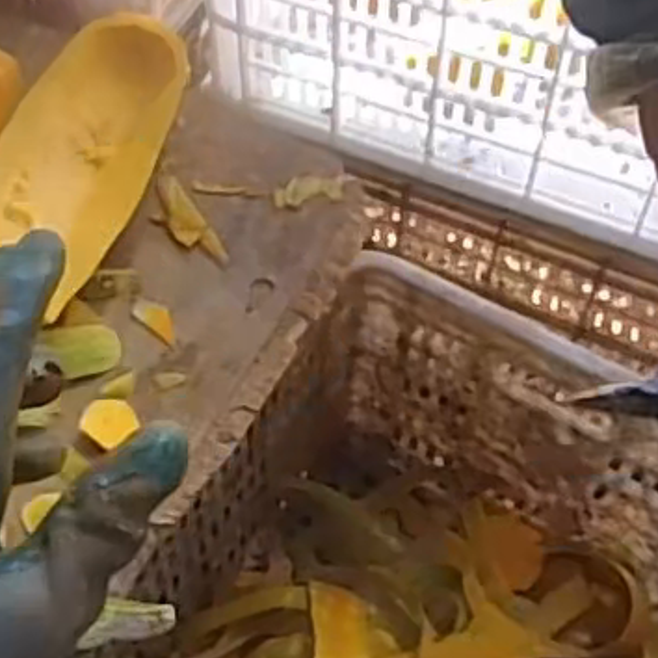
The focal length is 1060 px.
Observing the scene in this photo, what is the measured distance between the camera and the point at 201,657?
0.84m

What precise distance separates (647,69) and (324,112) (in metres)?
0.46

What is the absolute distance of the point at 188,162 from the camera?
2.546 ft

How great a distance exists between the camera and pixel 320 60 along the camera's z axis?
2.693 feet

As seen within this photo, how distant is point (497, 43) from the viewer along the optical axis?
0.74 meters

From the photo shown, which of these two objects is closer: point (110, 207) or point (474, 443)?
point (110, 207)

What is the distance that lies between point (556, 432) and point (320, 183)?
0.25 meters

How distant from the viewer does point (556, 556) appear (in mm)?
912

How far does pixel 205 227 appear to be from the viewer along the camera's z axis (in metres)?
0.74

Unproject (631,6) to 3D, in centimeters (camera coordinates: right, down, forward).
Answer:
(11.7, -12.8, 43.0)

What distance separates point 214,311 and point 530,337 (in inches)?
8.93

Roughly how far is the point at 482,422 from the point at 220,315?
263 mm

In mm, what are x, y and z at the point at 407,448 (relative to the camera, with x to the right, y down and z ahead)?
(66, 103, 965)

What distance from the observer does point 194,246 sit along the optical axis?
734 mm

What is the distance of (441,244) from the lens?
932mm

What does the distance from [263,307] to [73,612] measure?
0.44 metres

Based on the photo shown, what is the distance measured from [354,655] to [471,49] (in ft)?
1.39

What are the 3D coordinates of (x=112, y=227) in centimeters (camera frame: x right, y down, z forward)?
(-14.3, -6.7, 68.8)

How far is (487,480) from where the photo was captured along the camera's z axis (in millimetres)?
920
